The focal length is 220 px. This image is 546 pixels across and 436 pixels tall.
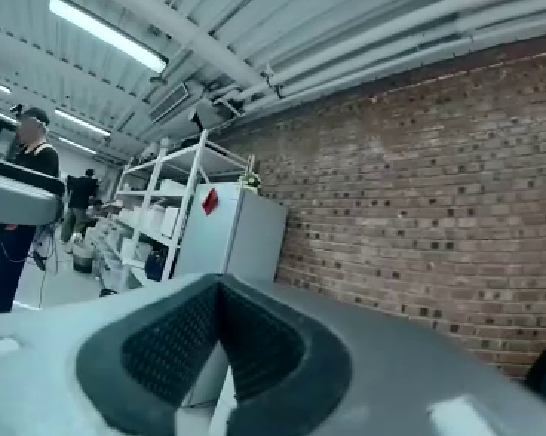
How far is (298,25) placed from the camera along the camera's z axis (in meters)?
1.49

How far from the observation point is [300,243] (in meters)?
1.76

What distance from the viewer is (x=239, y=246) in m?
1.43

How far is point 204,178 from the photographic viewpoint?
190.3 centimetres

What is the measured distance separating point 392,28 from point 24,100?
628.5 centimetres

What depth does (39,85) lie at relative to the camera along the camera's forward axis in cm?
226.4

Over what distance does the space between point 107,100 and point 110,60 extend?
127.4cm

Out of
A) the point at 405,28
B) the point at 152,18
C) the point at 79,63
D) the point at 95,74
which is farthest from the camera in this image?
the point at 95,74

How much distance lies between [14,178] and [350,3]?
208.9 cm

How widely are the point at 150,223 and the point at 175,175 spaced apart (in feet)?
3.08

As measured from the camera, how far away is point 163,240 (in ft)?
5.72

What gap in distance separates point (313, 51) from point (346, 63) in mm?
524

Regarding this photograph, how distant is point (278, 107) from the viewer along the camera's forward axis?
220.2cm

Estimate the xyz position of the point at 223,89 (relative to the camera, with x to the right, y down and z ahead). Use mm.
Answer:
(-501, -1402, 2160)

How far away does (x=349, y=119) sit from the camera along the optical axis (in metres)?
1.69

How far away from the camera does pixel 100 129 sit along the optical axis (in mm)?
3388

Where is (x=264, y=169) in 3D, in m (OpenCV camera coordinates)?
(-0.071, -0.464, 2.171)

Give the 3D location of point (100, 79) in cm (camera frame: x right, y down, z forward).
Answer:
(-254.0, -203.1, 228.4)

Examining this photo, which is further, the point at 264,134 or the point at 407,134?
the point at 264,134

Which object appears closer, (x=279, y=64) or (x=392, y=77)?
(x=392, y=77)

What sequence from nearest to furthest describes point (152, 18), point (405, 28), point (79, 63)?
point (405, 28)
point (152, 18)
point (79, 63)

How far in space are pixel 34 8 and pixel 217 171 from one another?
9.860 ft

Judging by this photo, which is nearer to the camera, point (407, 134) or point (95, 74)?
point (407, 134)
